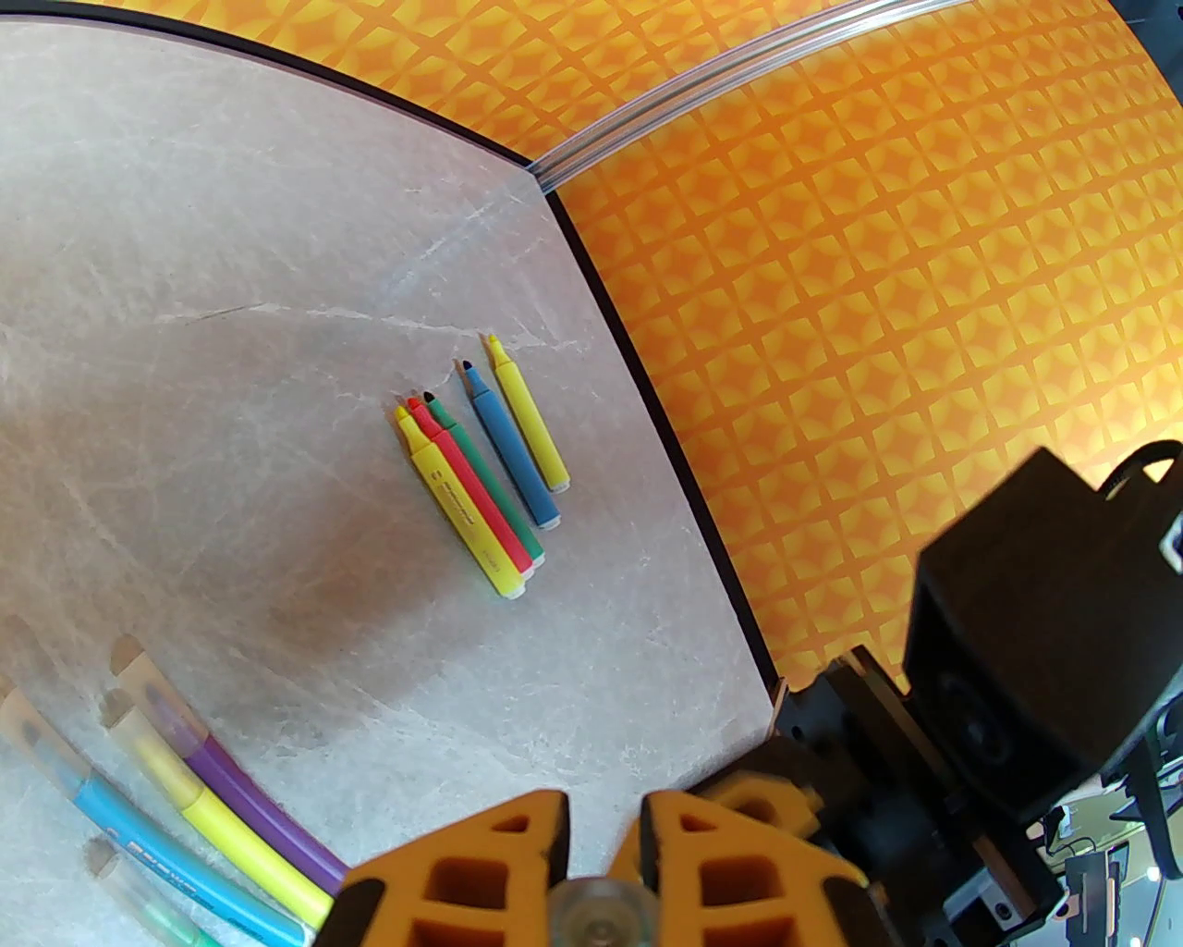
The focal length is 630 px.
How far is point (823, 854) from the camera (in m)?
0.065
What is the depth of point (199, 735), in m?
0.171
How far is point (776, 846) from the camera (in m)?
0.068
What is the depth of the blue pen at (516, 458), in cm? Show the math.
Actual size ≈ 12.3 cm
Edges: (464, 360), (553, 527)
Size in pixels = √((553 - 464)² + (527 - 360)²) = 189 px
Depth = focal length × actual size / size in pixels = 630 × 12.3 / 189 = 41.0 cm
